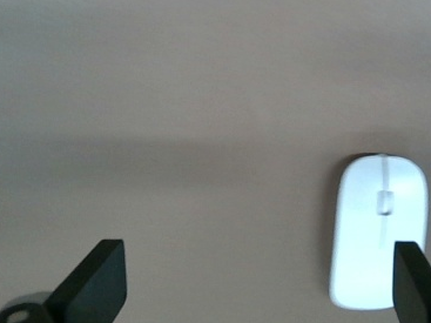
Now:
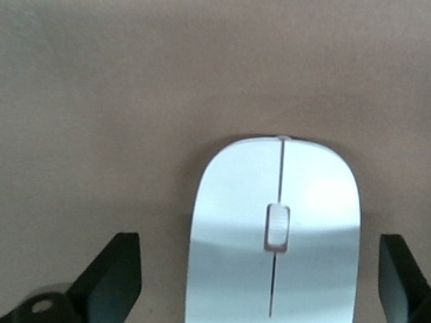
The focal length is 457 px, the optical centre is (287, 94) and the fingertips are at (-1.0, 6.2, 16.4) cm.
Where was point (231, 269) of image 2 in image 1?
[359, 225]
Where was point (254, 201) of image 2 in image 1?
[371, 188]
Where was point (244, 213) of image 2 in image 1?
[367, 195]
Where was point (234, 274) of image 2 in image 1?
[360, 226]
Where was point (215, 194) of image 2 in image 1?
[350, 185]
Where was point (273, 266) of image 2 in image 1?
[382, 223]
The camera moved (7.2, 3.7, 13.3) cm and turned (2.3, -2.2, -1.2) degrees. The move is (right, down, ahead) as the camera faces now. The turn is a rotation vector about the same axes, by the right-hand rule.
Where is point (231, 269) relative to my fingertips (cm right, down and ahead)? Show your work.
Match in image 1: (359, 225)
Lens distortion: small
Corrected for the turn = (359, 225) rotated by (-2.3, 2.2, 1.2) degrees = (375, 248)
Shift in x = 375 - 231 = 144 px
Pixels from centre = 375 - 287 = 88 px
Depth = (focal length · move right - pixels from centre · move ahead) / shift = (457 · 7.2 - 88 · 13.3) / 144 = (3290.4 - 1170.4) / 144 = 2120 / 144 = 14.7 cm
Right of the camera = (x - centre x) · depth / focal length = (231 - 287) · 14.7 / 457 = -1.8 cm
Down from the camera = (y - centre y) · depth / focal length = (269 - 94) · 14.7 / 457 = 5.6 cm
Offset = (right, down, depth) - fingertips = (-1.8, 5.6, 14.7) - (-1.0, 6.2, 16.4) = (-0.8, -0.6, -1.7) cm
Would the fingertips close on that exact spot? yes
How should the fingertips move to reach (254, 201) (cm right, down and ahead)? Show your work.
Match in image 1: (371, 188)
Lens distortion: small
Corrected for the turn = (371, 188) rotated by (-2.3, 2.2, 1.2) degrees = (388, 210)
Shift in x = 388 - 254 = 134 px
Pixels from centre = 388 - 287 = 101 px
Depth = (focal length · move right - pixels from centre · move ahead) / shift = (457 · 7.2 - 101 · 13.3) / 134 = (3290.4 - 1343.3) / 134 = 1947.1 / 134 = 14.5 cm
Right of the camera = (x - centre x) · depth / focal length = (254 - 287) · 14.5 / 457 = -1.0 cm
Down from the camera = (y - centre y) · depth / focal length = (201 - 94) · 14.5 / 457 = 3.4 cm
Offset = (right, down, depth) - fingertips = (-1.0, 3.4, 14.5) - (-1.0, 6.2, 16.4) = (0.0, -2.8, -1.9) cm
Would the fingertips close on that exact spot? no
